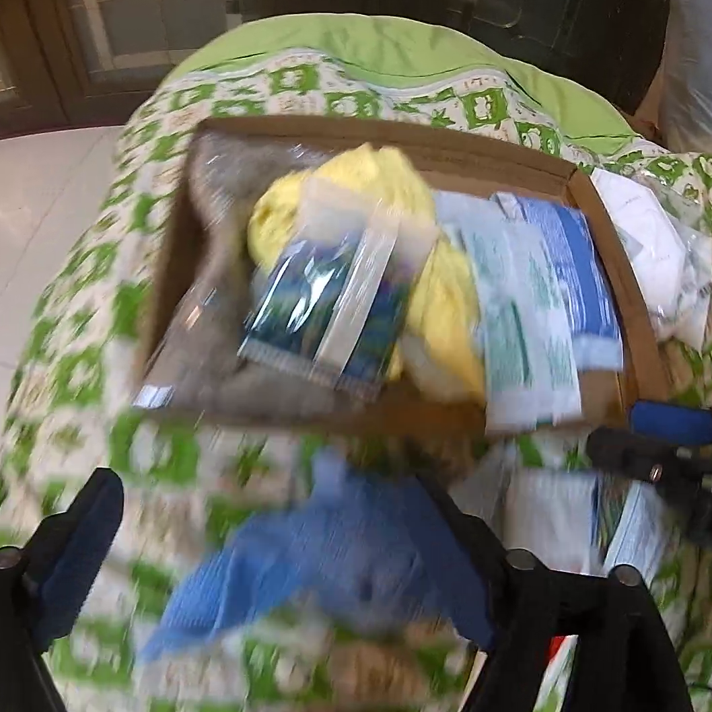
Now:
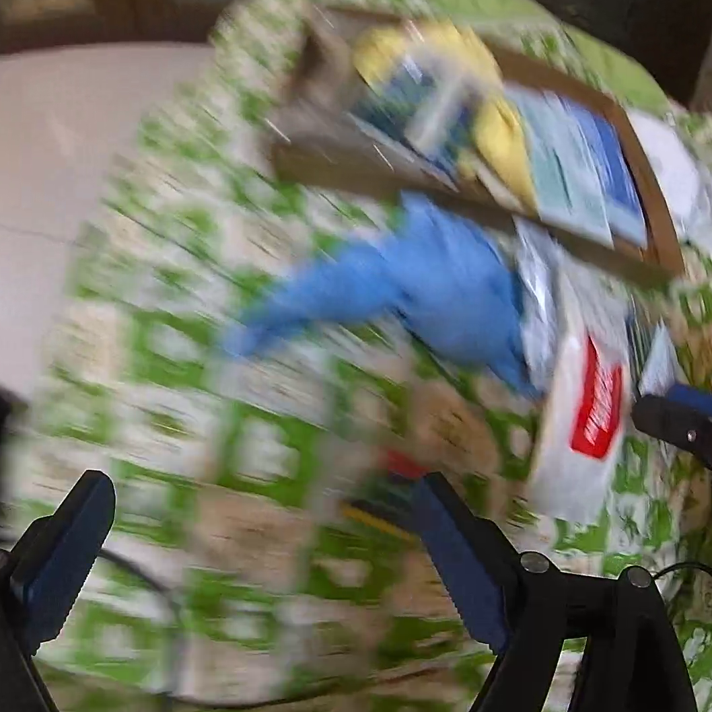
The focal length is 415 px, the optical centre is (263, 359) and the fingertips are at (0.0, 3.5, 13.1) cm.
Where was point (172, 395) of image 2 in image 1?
[96, 691]
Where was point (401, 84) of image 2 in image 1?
[301, 276]
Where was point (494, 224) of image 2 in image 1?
[430, 442]
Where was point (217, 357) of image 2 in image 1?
[128, 660]
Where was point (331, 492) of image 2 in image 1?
out of view
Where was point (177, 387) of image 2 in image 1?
[95, 686]
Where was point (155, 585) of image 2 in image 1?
out of view
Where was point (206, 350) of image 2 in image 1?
[117, 653]
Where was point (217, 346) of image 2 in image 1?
[127, 649]
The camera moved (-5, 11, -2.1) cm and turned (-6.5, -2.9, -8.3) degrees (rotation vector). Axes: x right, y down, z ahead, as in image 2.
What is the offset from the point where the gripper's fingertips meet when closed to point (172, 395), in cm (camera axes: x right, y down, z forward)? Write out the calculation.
Match in image 1: (96, 691)
Lens distortion: too large to triangulate
Depth by eye ≈ 17.7 cm
Right of the camera = (x − centre x) × depth / focal length = (172 − 263) × 17.7 / 415 = -3.9 cm
Down from the camera = (y − centre y) × depth / focal length = (395 − 359) × 17.7 / 415 = 1.5 cm
From the fingertips = (right, down, depth) − fingertips = (-3.9, 1.5, 17.7) − (0.0, 3.5, 13.1) = (-3.9, -2.0, 4.6) cm
Between the fingers? no
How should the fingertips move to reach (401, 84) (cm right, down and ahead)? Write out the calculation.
Match in image 1: (301, 276)
Lens distortion: too large to triangulate
Depth by eye ≈ 19.8 cm
Right of the camera ≈ 8.3 cm
Down from the camera ≈ -16.4 cm
From the fingertips = (right, down, depth) − fingertips = (8.3, -16.4, 19.8) − (0.0, 3.5, 13.1) = (8.3, -19.9, 6.7) cm
Between the fingers? no
